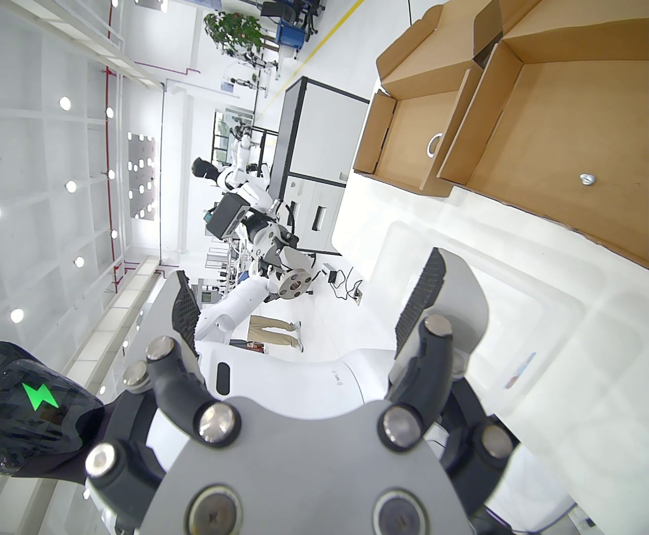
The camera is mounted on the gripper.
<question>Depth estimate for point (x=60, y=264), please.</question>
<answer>387.7 centimeters.</answer>
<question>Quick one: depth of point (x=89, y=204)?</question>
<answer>435.6 centimeters.</answer>
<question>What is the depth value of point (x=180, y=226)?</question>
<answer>546.5 centimeters.</answer>
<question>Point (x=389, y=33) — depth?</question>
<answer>189.1 centimeters.</answer>
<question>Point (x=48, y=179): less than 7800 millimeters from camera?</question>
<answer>Yes.</answer>
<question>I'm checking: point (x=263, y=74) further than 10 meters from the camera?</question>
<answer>No.</answer>
